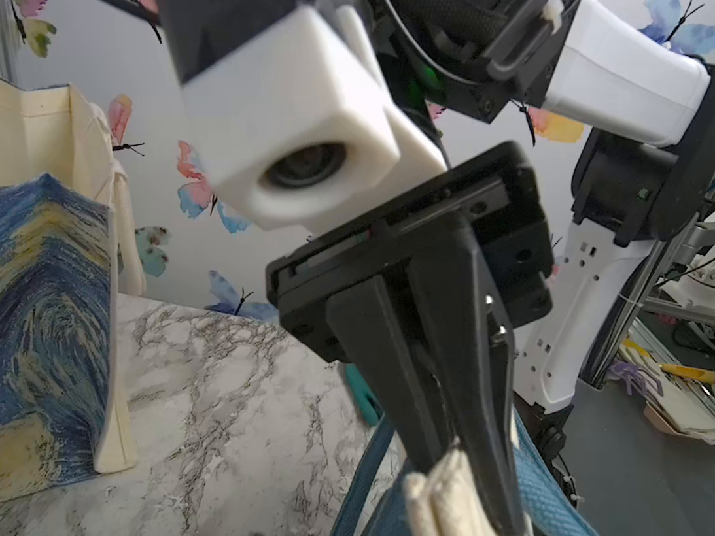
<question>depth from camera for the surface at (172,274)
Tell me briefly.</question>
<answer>Close to 808 millimetres.</answer>
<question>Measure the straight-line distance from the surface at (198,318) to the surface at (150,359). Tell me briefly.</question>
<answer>About 119 millimetres.</answer>
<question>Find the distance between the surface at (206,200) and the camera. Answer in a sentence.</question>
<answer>Its depth is about 751 millimetres.</answer>
